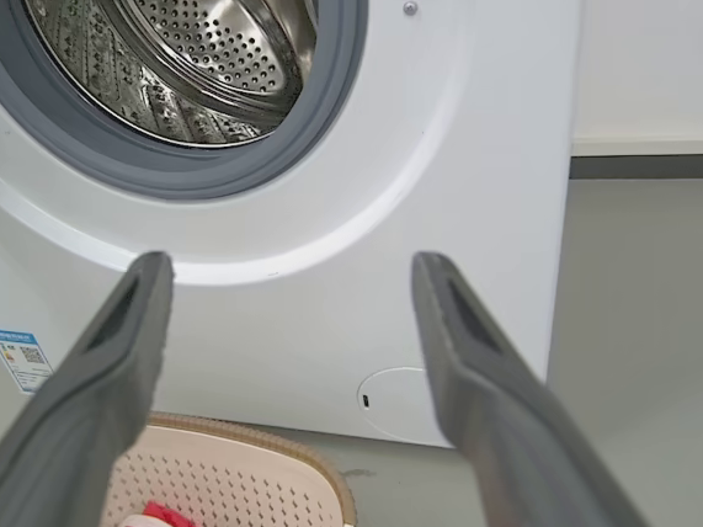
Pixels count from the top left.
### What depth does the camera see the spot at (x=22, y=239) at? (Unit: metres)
0.561

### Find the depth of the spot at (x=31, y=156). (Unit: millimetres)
523

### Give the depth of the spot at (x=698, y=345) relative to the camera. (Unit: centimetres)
75.3

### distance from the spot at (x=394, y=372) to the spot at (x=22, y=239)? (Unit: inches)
15.0

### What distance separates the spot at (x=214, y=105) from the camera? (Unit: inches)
31.7

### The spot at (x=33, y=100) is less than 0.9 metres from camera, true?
yes

